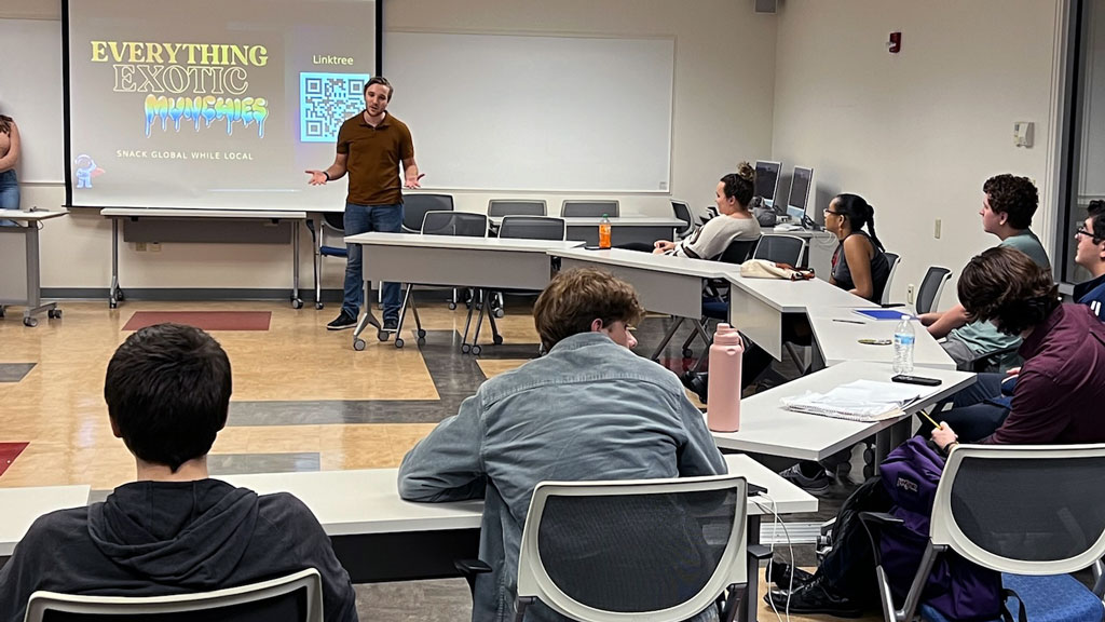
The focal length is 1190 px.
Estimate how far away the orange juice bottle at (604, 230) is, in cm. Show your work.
Opposite edges: (605, 216), (604, 249)
Real span across the view ≈ 20.3 cm
Apparent span = √((605 − 604)² + (249 − 216)²) = 33 px
Distance from the camera = focal length × real span / apparent span = 1190 × 20.3 / 33 = 732.0 cm
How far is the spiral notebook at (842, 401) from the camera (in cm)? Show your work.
Opposite edges: (781, 399), (904, 411)
Real span across the view ≈ 33.3 cm
Apparent span = √((904 − 781)² + (411 − 399)²) = 124 px
Distance from the camera = focal length × real span / apparent span = 1190 × 33.3 / 124 = 319.6 cm
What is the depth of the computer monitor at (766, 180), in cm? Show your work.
Opposite edges: (768, 161), (768, 205)
Real span across the view ≈ 35.3 cm
Apparent span = 205 − 161 = 44 px
Distance from the camera = focal length × real span / apparent span = 1190 × 35.3 / 44 = 954.7 cm
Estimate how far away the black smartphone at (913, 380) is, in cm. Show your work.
Opposite edges: (892, 377), (941, 383)
Real span across the view ≈ 14.6 cm
Apparent span = √((941 − 892)² + (383 − 377)²) = 49 px
Distance from the camera = focal length × real span / apparent span = 1190 × 14.6 / 49 = 354.6 cm
